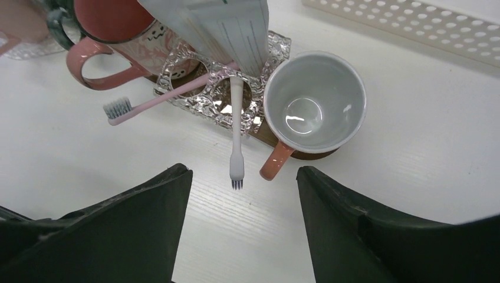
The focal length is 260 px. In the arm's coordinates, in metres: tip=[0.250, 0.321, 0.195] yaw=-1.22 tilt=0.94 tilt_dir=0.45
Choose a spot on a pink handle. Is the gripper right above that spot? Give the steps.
Pink handle: pixel (276, 161)
Where the gripper would land: (263, 162)
Error right in the image: about 0.018 m
Error up in the image: about 0.004 m
Image right, in the arm's axes = (cos(yaw), sin(yaw)) = (cos(-1.22), sin(-1.22)) = (0.344, -0.939)
Image up, in the arm's axes = (-sin(yaw), cos(yaw)) = (0.939, 0.344)
Move = error right * image right + error up * image up = 0.018 * (0.344, -0.939) + 0.004 * (0.939, 0.344) = (0.010, -0.016) m
Goal = tip + move = (0.250, 0.321) + (0.010, -0.016) = (0.260, 0.305) m
Distance to move = sqrt(0.010^2 + (-0.016)^2) = 0.019 m
Lined up (within 0.02 m)? 0.019 < 0.02, so yes
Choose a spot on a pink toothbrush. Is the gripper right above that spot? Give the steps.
Pink toothbrush: pixel (160, 97)
Where the gripper would land: (263, 162)
Error right in the image: about -0.085 m
Error up in the image: about 0.060 m
Image right, in the arm's axes = (cos(yaw), sin(yaw)) = (cos(-1.22), sin(-1.22)) = (0.344, -0.939)
Image up, in the arm's axes = (-sin(yaw), cos(yaw)) = (0.939, 0.344)
Move = error right * image right + error up * image up = -0.085 * (0.344, -0.939) + 0.060 * (0.939, 0.344) = (0.027, 0.100) m
Goal = tip + move = (0.250, 0.321) + (0.027, 0.100) = (0.277, 0.421) m
Distance to move = sqrt(0.027^2 + 0.100^2) = 0.104 m
Lined up (within 0.02 m)? 0.104 >= 0.02, so no
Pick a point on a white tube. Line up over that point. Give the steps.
White tube: pixel (218, 29)
Where the gripper would land: (263, 162)
Error right in the image: about -0.018 m
Error up in the image: about 0.090 m
Image right, in the arm's axes = (cos(yaw), sin(yaw)) = (cos(-1.22), sin(-1.22)) = (0.344, -0.939)
Image up, in the arm's axes = (-sin(yaw), cos(yaw)) = (0.939, 0.344)
Move = error right * image right + error up * image up = -0.018 * (0.344, -0.939) + 0.090 * (0.939, 0.344) = (0.078, 0.048) m
Goal = tip + move = (0.250, 0.321) + (0.078, 0.048) = (0.328, 0.369) m
Distance to move = sqrt(0.078^2 + 0.048^2) = 0.092 m
Lined up to begin with (within 0.02 m)? 0.092 >= 0.02, so no
